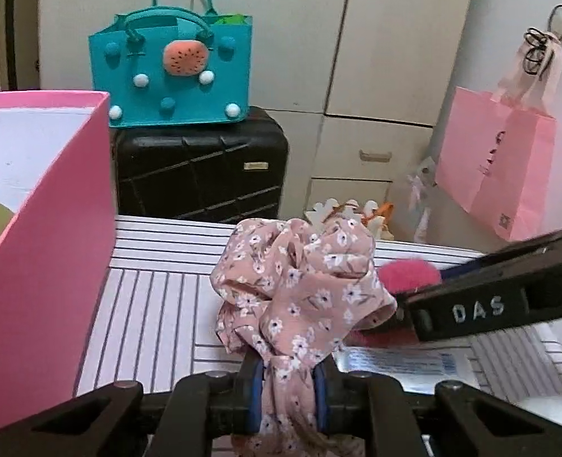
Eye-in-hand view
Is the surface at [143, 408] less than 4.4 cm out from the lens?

Nope

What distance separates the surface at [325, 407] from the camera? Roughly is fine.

10 cm

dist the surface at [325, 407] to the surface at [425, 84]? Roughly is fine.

110 cm

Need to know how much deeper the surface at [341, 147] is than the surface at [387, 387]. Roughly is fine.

101 cm

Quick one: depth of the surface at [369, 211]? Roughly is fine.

118 cm

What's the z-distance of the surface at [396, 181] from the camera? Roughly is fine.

118 cm

